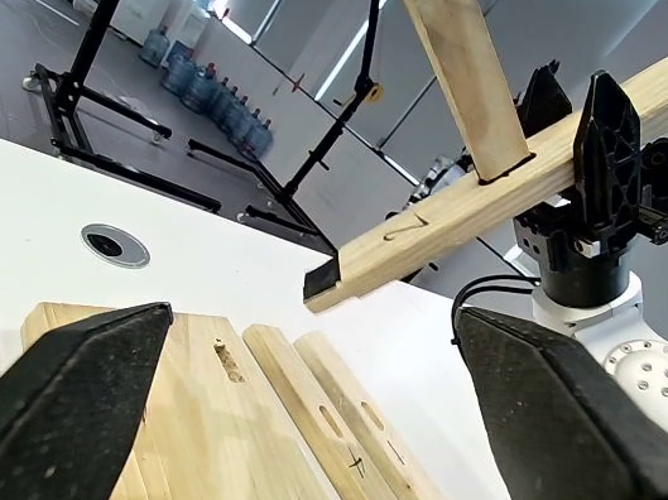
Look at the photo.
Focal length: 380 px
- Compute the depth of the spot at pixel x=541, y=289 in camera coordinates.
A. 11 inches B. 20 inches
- A
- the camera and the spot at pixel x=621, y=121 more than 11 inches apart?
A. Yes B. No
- B
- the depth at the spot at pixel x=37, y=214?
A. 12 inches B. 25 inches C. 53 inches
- A
